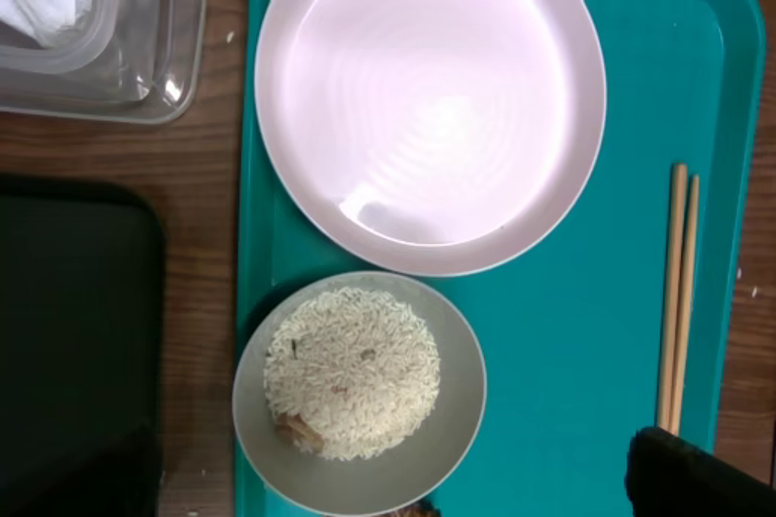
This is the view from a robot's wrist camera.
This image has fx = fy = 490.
- What is the remaining forward travel for the fingers to reach the bowl at column 353, row 489? Answer in a sentence.
- That'd be 106 mm.
- Operator question: how far should I jog the arm left/right and up/down to center on the bowl at column 353, row 489? Answer in a sentence.
- That's 21 mm left and 138 mm down.
